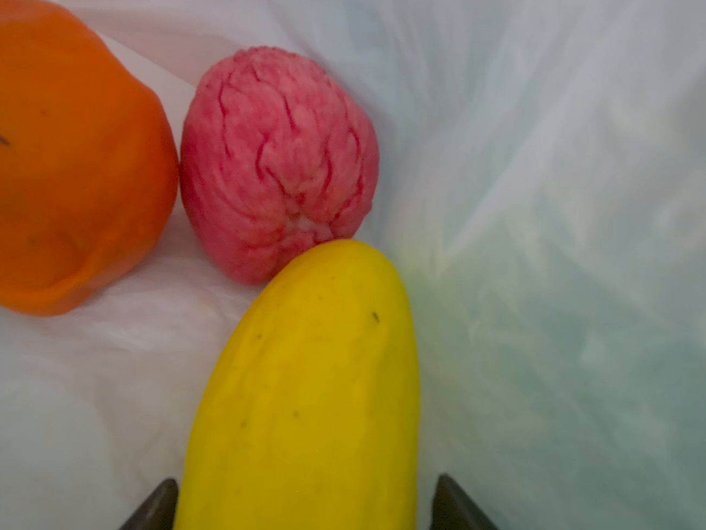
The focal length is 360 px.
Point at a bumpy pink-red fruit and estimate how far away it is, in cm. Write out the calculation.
Pixel: (280, 164)
Endpoints: (183, 202), (362, 110)
Size in pixels = sqrt((362 - 183)^2 + (202 - 110)^2) = 201 px
Real size ≈ 5.9 cm
Distance = focal length * real size / size in pixels = 360 * 5.9 / 201 = 10.6 cm
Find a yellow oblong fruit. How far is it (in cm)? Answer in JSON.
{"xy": [314, 395], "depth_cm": 7.0}
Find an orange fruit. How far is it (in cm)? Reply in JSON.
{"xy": [3, 151], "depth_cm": 7.5}
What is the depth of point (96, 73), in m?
0.09
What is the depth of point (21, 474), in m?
0.10
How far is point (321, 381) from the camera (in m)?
0.07
